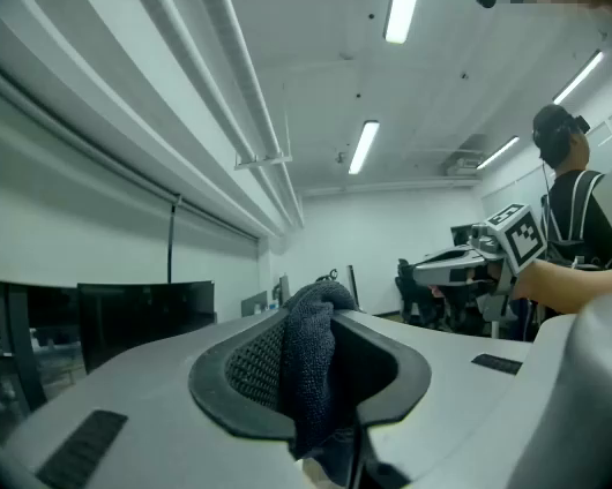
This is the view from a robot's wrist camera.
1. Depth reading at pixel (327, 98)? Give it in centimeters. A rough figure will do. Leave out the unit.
188
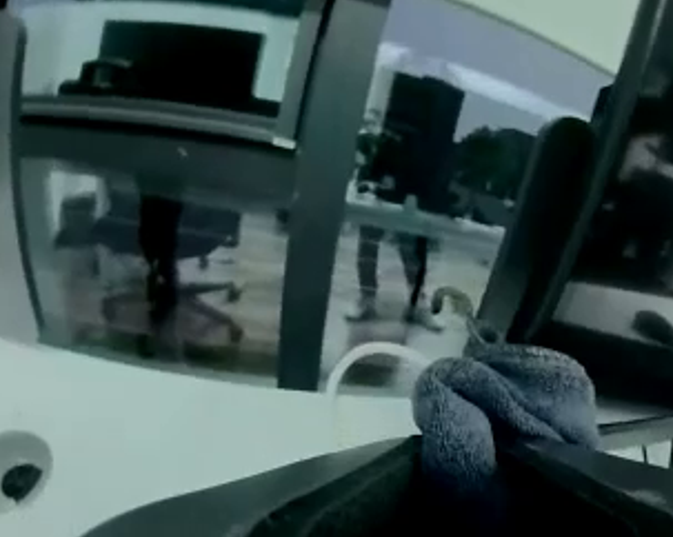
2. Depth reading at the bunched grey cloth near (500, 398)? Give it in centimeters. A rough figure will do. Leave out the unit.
8
